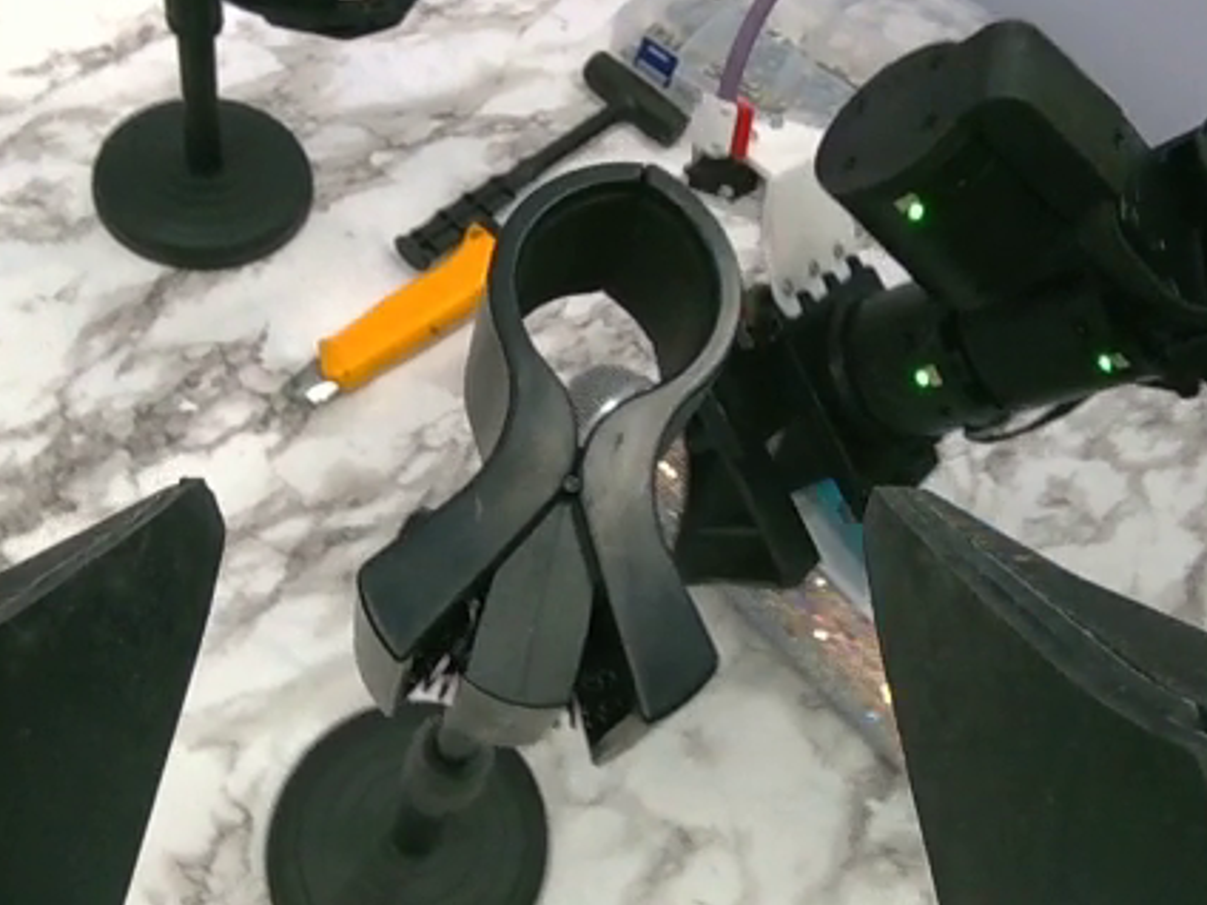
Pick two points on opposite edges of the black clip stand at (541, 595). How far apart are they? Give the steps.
Actual span ~ 5.2 cm
Edges: (399, 537), (712, 666)
Span in the image = sqrt((712 - 399)**2 + (666 - 537)**2) = 339 px
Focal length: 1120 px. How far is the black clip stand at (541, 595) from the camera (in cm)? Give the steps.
Distance = focal length * actual span / span in the image = 1120 * 5.2 / 339 = 17.2 cm
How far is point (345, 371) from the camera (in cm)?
53.1
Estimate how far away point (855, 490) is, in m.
0.40
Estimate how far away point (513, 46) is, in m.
0.70
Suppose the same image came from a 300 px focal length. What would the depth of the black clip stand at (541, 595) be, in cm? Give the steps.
Distance = focal length * actual span / span in the image = 300 * 5.2 / 339 = 4.6 cm
